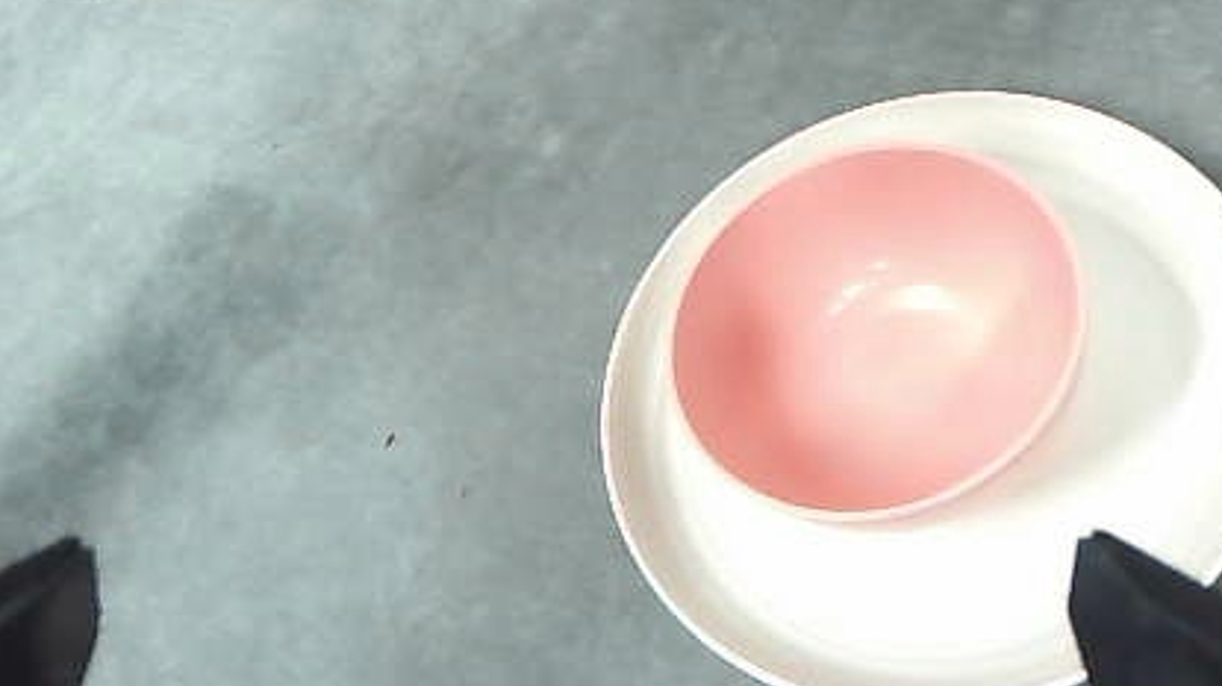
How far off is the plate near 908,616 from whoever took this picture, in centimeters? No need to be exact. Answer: about 38 centimeters
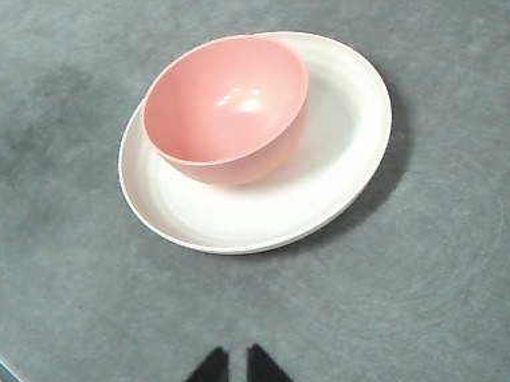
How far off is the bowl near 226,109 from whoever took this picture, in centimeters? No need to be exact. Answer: about 46 centimeters
